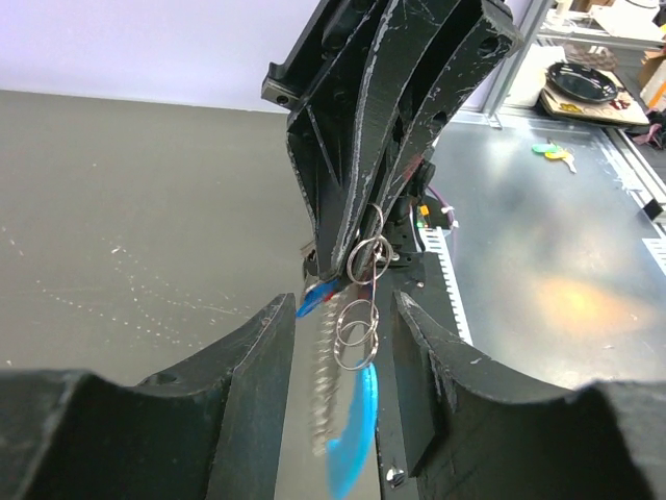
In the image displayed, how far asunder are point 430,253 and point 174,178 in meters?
0.39

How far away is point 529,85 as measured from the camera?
2.702 feet

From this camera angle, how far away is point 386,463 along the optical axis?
1.313 ft

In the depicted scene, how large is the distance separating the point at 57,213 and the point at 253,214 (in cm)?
25.7

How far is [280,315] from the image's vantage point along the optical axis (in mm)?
118

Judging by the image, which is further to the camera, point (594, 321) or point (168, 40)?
point (168, 40)

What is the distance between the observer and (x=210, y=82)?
0.73 m

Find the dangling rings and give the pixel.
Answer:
(359, 333)

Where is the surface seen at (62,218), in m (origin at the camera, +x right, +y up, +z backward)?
(-0.364, 0.043, -0.531)

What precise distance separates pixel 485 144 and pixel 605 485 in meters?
0.80

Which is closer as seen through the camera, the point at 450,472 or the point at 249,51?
the point at 450,472

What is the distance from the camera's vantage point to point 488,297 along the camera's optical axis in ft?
1.77

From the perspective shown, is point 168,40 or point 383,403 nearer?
point 383,403

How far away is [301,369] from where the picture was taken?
0.45 m

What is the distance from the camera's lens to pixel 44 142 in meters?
0.61

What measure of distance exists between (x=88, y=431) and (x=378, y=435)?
1.384 feet

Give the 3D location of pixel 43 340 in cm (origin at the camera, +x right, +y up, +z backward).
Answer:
(-31.6, -9.6, -43.0)

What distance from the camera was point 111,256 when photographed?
19.86 inches
